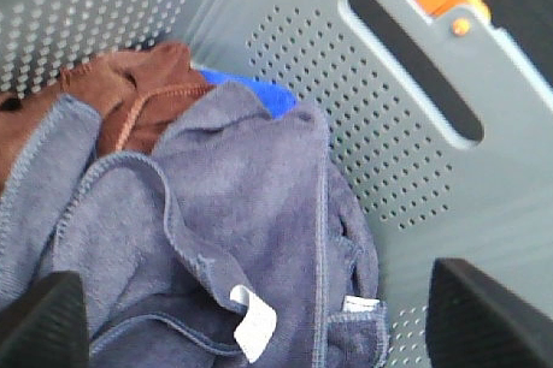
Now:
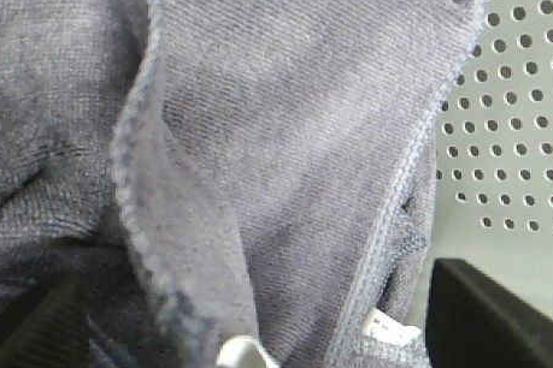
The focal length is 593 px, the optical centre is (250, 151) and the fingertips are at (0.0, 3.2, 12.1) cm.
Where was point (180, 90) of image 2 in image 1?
[190, 210]
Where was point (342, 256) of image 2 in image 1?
[307, 267]
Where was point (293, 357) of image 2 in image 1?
[299, 331]
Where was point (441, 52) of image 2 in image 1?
[311, 146]
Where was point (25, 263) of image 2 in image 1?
[144, 306]
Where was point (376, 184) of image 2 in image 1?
[310, 223]
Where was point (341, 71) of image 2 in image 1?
[264, 173]
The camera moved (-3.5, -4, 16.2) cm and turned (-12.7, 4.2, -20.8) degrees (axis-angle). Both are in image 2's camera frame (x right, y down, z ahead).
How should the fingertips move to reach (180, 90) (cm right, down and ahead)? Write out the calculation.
In image 1: (190, 210)
Lens distortion: small
With the camera's turn undone = (190, 210) rotated by (12.7, -4.2, 20.8) degrees = (152, 47)
Shift in y = 47 - 90 = -43 px
Pixels from centre = 47 - 151 = -104 px
Depth = (focal length · move down - pixels from centre · move ahead) / shift = (593 · (-4) - (-104) · 16.2) / (-43) = (-2372 - (-1684.8)) / (-43) = -687.2 / (-43) = 16.0 cm
Right of the camera = (x - centre x) · depth / focal length = (180 - 250) · 16.0 / 593 = -1.9 cm
Down from the camera = (y - centre y) · depth / focal length = (90 - 151) · 16.0 / 593 = -1.6 cm
Offset = (right, down, depth) - fingertips = (-1.9, -1.6, 16.0) - (0.0, 3.2, 12.1) = (-1.9, -4.8, 3.9) cm
Is that point where the fingertips would close? no
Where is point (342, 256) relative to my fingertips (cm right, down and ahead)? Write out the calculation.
In image 1: (307, 267)
Lens distortion: small
With the camera's turn undone = (307, 267) rotated by (12.7, -4.2, 20.8) degrees = (243, 141)
Shift in y = 141 - 256 = -115 px
Pixels from centre = 141 - 151 = -10 px
Depth = (focal length · move down - pixels from centre · move ahead) / shift = (593 · (-4) - (-10) · 16.2) / (-115) = (-2372 - (-162)) / (-115) = -2210 / (-115) = 19.2 cm
Right of the camera = (x - centre x) · depth / focal length = (342 - 250) · 19.2 / 593 = 3.0 cm
Down from the camera = (y - centre y) · depth / focal length = (256 - 151) · 19.2 / 593 = 3.4 cm
Offset = (right, down, depth) - fingertips = (3.0, 3.4, 19.2) - (0.0, 3.2, 12.1) = (3.0, 0.2, 7.1) cm
Is that point where the fingertips would close? no
